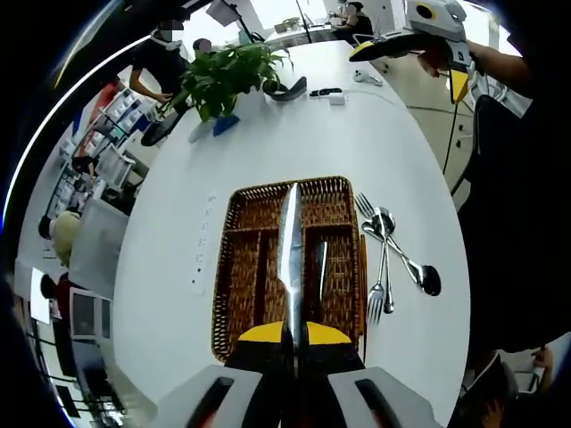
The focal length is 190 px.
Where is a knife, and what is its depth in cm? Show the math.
Location: (290, 240)
Edge pixels: (278, 278), (301, 278)
Apparent size = 301 - 278 = 23 px
True size ≈ 1.5 cm
Depth = focal length × true size / apparent size = 190 × 1.5 / 23 = 12.4 cm
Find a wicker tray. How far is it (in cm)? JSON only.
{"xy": [332, 209], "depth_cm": 36.8}
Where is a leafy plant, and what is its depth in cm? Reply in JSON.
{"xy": [202, 82], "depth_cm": 37.3}
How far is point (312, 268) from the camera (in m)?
0.328
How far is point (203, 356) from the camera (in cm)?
31.7
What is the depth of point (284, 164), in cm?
45.4
